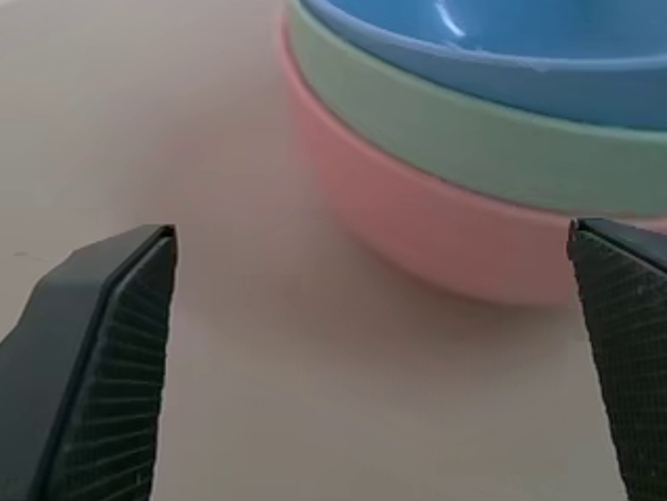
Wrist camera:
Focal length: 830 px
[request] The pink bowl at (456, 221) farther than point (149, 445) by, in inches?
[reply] 3.9 in
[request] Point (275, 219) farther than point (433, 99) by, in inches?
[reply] 2.8 in
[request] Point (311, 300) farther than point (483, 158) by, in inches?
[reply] 1.8 in
